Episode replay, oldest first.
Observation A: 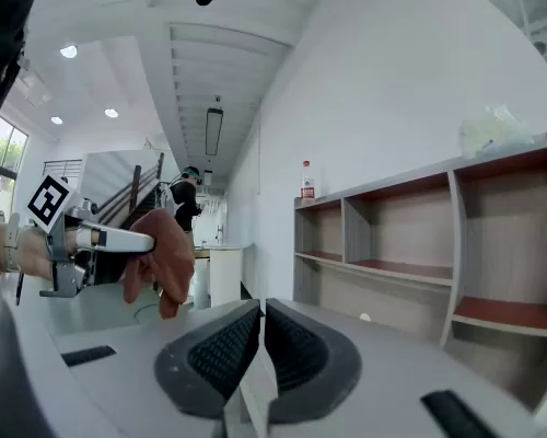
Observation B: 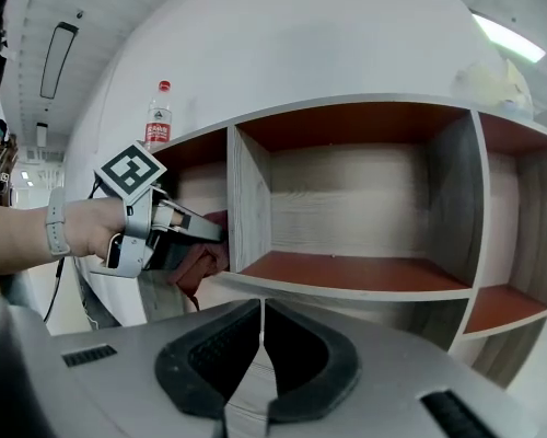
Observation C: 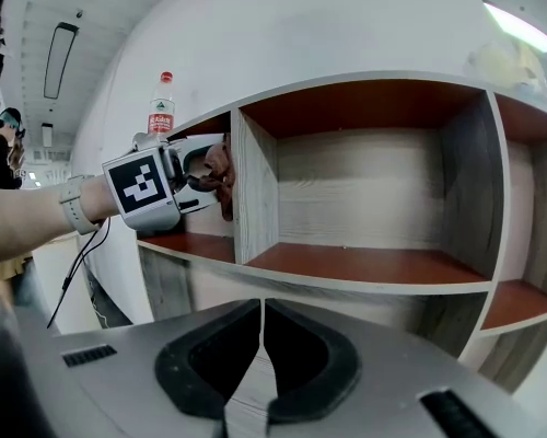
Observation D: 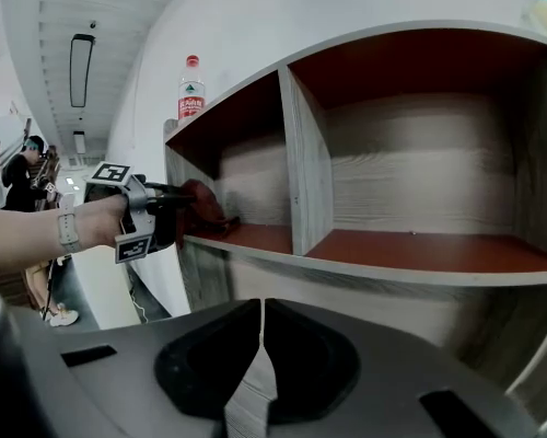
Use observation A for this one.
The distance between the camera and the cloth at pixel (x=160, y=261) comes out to 0.2 m.
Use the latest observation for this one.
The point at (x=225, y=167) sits 0.4 m from the camera.
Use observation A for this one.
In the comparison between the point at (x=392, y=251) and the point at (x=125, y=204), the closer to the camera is the point at (x=392, y=251).
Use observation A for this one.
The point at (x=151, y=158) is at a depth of 3.5 m.
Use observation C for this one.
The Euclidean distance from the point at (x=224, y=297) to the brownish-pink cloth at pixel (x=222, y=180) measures 0.3 m.
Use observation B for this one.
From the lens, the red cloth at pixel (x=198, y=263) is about 0.2 m away.
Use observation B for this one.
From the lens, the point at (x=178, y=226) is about 0.2 m away.
